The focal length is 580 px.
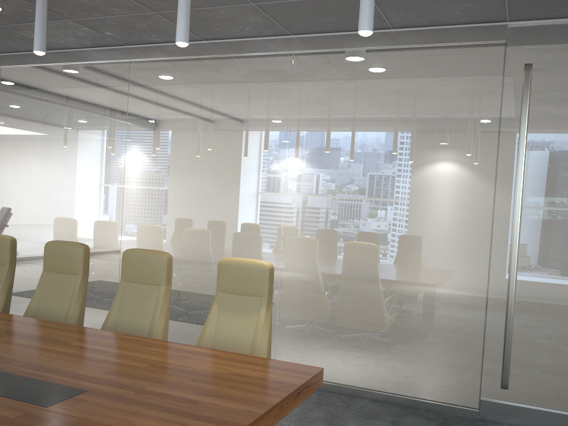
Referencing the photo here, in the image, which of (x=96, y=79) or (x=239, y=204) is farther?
(x=96, y=79)

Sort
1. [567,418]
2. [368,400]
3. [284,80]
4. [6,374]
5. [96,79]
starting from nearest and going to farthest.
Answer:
[6,374] → [567,418] → [368,400] → [284,80] → [96,79]

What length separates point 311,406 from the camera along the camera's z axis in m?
5.26

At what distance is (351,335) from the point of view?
5644mm

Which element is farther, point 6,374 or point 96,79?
point 96,79

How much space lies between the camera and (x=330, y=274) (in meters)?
5.74

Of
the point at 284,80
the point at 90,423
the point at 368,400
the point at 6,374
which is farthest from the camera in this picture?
the point at 284,80

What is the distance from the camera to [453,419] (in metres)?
5.16

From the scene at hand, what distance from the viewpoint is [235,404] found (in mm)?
2625

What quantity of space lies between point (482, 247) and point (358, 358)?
1574 millimetres

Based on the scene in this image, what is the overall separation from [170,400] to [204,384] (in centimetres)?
28

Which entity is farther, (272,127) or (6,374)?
(272,127)

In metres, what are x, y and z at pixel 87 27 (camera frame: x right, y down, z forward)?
(-2.02, -1.89, 5.99)

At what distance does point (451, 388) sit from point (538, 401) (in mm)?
722

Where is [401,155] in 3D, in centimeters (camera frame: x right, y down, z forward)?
(110, -54, 548)

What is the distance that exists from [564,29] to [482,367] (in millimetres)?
2977

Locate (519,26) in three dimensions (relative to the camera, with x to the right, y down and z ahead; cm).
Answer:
(204, -161, 512)

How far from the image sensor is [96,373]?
295cm

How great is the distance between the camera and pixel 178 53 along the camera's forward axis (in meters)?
6.38

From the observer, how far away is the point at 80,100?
22.7 ft

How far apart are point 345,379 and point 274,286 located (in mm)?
1148

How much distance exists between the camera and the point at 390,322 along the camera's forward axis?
18.1 ft

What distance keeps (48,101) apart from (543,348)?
239 inches
